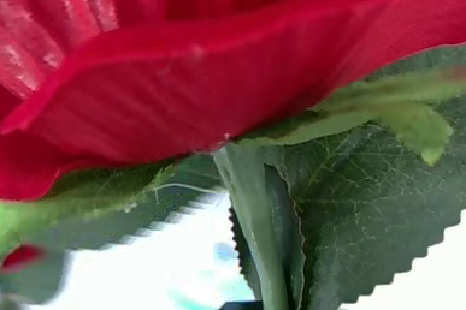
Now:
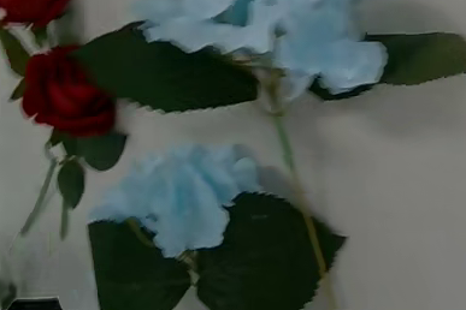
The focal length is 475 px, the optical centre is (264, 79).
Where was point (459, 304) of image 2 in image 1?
out of view
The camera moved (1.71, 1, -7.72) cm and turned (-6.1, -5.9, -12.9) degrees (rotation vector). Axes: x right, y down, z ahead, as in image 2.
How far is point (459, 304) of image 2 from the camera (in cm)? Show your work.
Same point in image 1: out of view, so can't triangulate
Depth ≈ 26.4 cm
